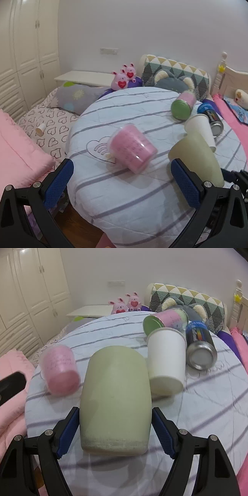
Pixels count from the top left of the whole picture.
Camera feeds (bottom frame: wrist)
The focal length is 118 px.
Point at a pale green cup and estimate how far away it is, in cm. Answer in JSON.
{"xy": [115, 400], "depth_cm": 9.1}
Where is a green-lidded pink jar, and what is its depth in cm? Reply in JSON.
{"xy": [165, 321], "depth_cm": 20.7}
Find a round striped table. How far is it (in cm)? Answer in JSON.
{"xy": [212, 410], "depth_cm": 12.7}
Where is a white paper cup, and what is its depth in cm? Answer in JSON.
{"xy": [167, 358], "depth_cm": 13.8}
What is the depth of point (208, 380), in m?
0.163
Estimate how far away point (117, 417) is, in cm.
8.4
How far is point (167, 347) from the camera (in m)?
0.146
